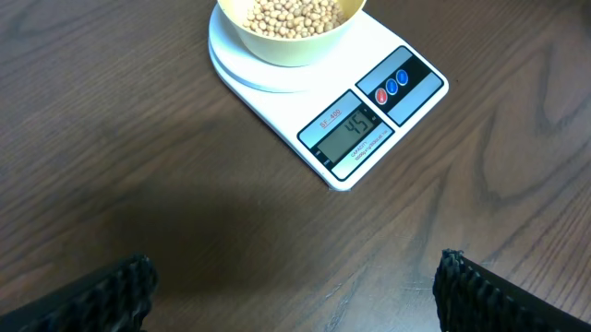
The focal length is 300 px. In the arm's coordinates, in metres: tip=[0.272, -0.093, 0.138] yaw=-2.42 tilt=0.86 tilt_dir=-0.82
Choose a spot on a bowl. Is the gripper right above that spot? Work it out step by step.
Bowl: pixel (291, 45)
Where the gripper would land: (301, 284)
Gap right in the image ≈ -0.006 m
Gap up in the image ≈ 0.156 m
Image right, in the arm's axes = (cos(yaw), sin(yaw)) = (cos(-2.42), sin(-2.42)) = (-0.751, -0.661)
Image up, in the arm's axes = (-sin(yaw), cos(yaw)) = (0.661, -0.751)
Move = gap right · image right + gap up · image up = -0.006 · (-0.751, -0.661) + 0.156 · (0.661, -0.751) = (0.108, -0.113) m
New position = tip + move = (0.272, -0.093) + (0.108, -0.113) = (0.380, -0.206) m
Length of the move = √(0.108² + (-0.113)²) = 0.156 m
Lined up (within 0.02 m)? 0.156 ≥ 0.02, so no
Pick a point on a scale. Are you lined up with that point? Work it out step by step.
Scale: pixel (276, 88)
Where the gripper would land: (301, 284)
Gap right in the image ≈ -0.020 m
Gap up in the image ≈ 0.154 m
Image right, in the arm's axes = (cos(yaw), sin(yaw)) = (cos(-2.42), sin(-2.42)) = (-0.751, -0.661)
Image up, in the arm's axes = (-sin(yaw), cos(yaw)) = (0.661, -0.751)
Move = gap right · image right + gap up · image up = -0.020 · (-0.751, -0.661) + 0.154 · (0.661, -0.751) = (0.117, -0.102) m
New position = tip + move = (0.272, -0.093) + (0.117, -0.102) = (0.389, -0.195) m
Length of the move = √(0.117² + (-0.102)²) = 0.155 m
Lined up (within 0.02 m)? 0.155 ≥ 0.02, so no
